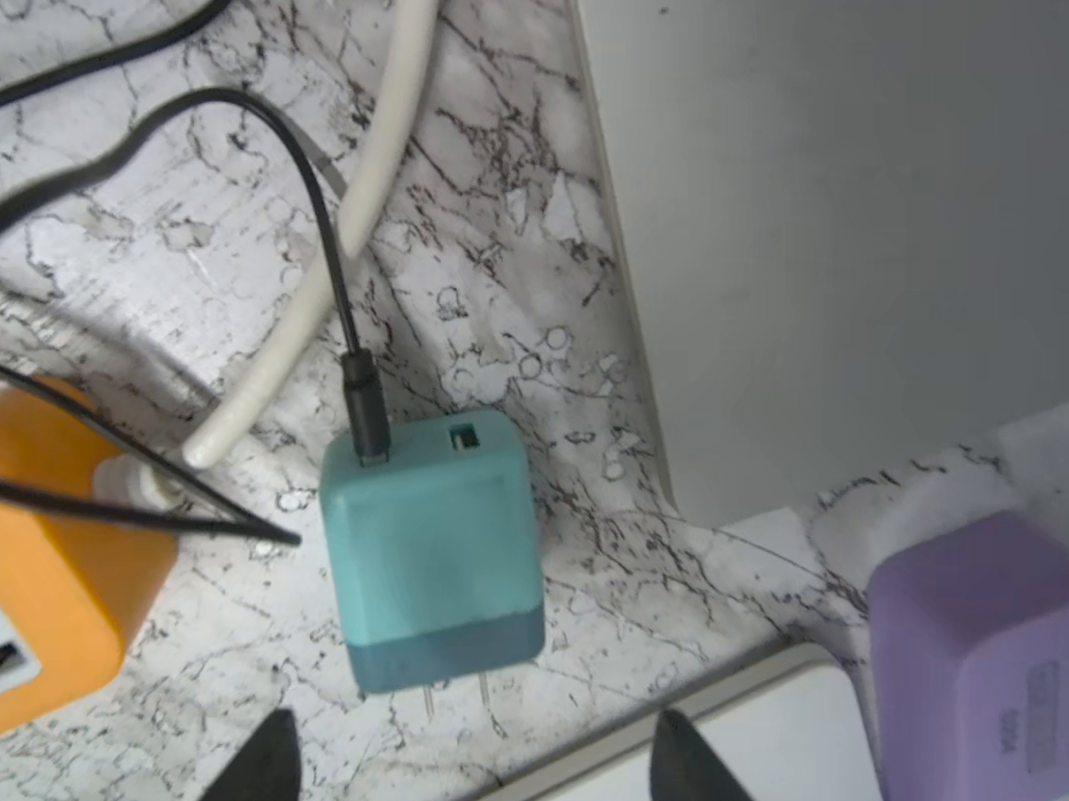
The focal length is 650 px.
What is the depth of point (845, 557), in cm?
17.7
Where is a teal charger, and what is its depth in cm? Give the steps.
Pixel: (429, 518)
Opposite edges: (331, 567), (538, 533)
Size in pixels = √((538 - 331)² + (567 - 533)²) = 210 px
Physical size ≈ 3.9 cm
Distance = focal length · physical size / size in pixels = 650 · 3.9 / 210 = 12.1 cm
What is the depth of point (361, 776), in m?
0.174
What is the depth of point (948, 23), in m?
0.129
